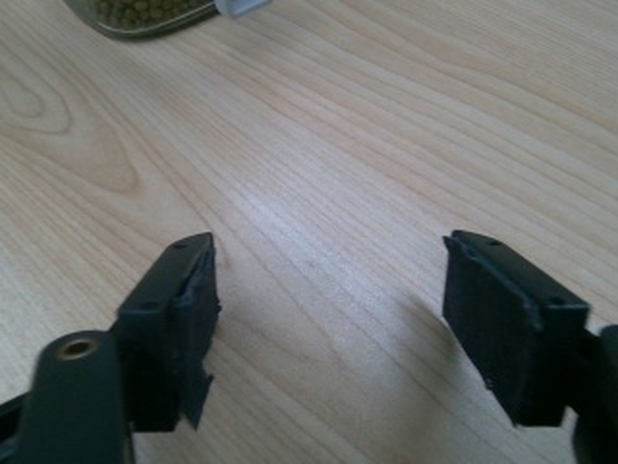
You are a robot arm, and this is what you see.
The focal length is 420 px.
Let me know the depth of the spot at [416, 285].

Roughly 122mm from the viewpoint.

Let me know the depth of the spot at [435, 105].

Roughly 159mm from the viewpoint.

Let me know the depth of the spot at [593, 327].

Roughly 120mm from the viewpoint.

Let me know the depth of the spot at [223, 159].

Roughly 139mm from the viewpoint.

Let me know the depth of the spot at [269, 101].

Roughly 154mm from the viewpoint.

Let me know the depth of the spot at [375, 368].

Roughly 109mm from the viewpoint.

